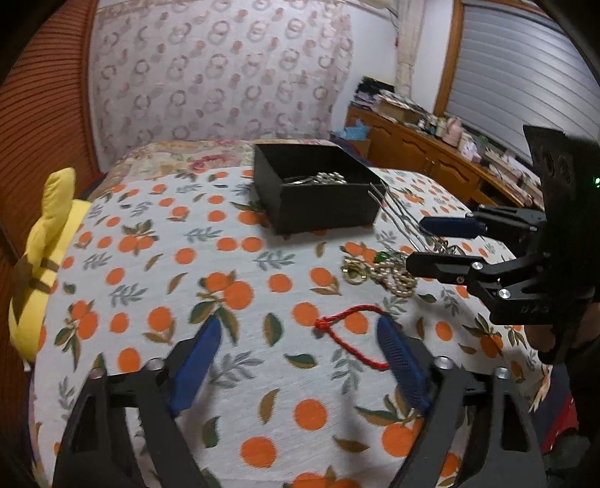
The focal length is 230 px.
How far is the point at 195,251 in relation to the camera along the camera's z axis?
0.664 ft

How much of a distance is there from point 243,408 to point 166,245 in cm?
16.6

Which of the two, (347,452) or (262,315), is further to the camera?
(262,315)

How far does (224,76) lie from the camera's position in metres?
1.40

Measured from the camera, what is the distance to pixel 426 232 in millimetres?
183

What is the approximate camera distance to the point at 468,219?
0.16 meters

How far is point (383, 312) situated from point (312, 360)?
0.248 feet

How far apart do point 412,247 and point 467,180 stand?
1298 millimetres

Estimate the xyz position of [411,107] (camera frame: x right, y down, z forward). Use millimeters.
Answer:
(874, -1159, 1379)

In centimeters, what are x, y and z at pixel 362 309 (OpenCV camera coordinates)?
(5.2, 4.4, 18.3)

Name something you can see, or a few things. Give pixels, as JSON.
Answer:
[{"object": "red cord", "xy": [348, 330]}]

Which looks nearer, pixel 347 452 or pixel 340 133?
pixel 347 452

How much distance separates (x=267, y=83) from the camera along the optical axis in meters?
1.58

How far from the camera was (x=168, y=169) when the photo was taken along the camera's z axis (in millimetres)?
899

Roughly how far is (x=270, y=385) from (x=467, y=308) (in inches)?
8.40

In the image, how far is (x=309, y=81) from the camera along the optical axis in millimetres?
1652

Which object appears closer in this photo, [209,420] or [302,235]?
[209,420]

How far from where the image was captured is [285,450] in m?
0.10
